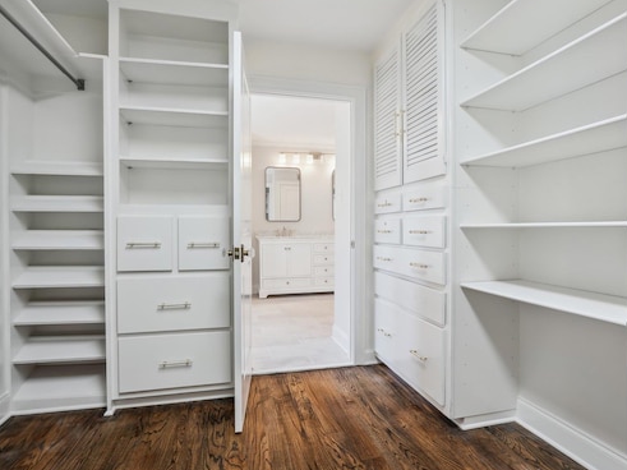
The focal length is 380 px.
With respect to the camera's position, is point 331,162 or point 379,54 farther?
point 331,162

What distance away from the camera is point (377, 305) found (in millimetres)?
2851

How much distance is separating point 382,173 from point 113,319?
195 centimetres

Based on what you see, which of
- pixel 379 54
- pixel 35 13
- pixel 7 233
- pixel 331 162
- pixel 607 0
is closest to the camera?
pixel 607 0

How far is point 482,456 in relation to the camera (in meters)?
1.71

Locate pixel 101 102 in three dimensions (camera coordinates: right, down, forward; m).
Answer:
(-1.35, -0.85, 2.50)

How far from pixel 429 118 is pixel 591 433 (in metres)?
1.69

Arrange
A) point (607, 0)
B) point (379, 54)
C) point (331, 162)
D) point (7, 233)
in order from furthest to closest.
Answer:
point (331, 162) → point (379, 54) → point (7, 233) → point (607, 0)

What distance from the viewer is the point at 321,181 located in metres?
6.26

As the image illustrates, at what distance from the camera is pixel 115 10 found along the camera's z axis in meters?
2.19

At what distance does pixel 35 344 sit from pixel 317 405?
5.59ft

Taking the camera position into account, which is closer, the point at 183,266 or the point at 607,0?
the point at 607,0

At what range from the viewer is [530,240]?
1920 millimetres

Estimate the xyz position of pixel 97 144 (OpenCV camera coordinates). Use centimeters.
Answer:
(-136, -58, 248)

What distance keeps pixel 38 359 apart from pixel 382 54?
2891mm

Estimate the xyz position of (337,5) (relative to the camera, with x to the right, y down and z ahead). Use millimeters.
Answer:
(154, -1410, 2278)

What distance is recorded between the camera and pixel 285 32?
2612 millimetres

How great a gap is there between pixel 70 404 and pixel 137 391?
1.26 ft

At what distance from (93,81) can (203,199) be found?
39.1 inches

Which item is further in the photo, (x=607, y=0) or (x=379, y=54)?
(x=379, y=54)

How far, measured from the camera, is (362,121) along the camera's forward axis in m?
2.89

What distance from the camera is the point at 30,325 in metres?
2.31

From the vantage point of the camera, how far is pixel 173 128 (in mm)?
2570
